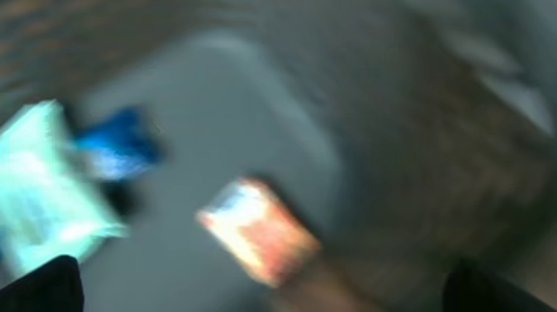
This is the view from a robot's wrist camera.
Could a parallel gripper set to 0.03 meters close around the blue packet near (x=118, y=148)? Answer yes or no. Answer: No.
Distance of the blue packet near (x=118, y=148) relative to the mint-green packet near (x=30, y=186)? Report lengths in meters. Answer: 0.071
